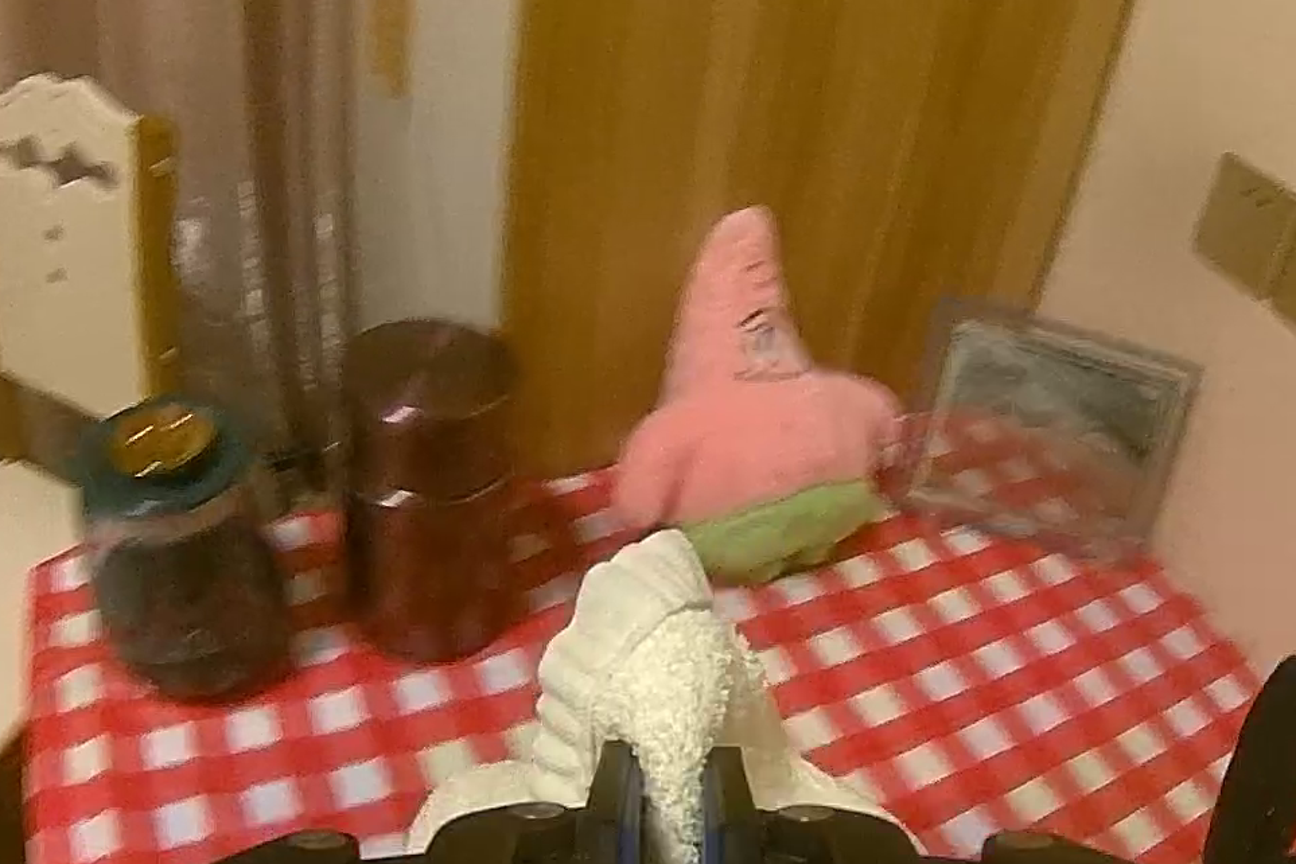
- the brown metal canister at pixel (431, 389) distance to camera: 518 millimeters
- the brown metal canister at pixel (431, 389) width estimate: 94 millimeters
